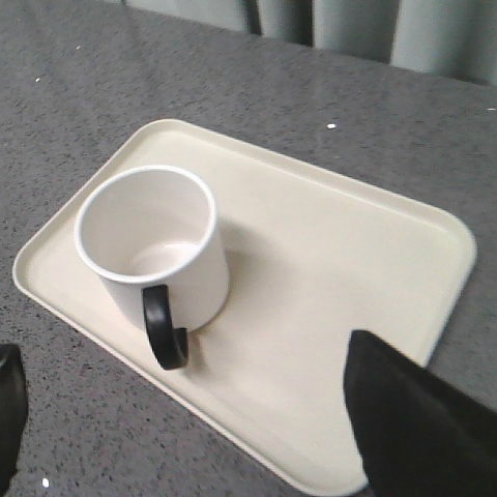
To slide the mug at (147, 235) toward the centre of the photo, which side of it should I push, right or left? Left
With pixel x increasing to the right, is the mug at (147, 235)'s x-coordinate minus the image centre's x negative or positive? Negative
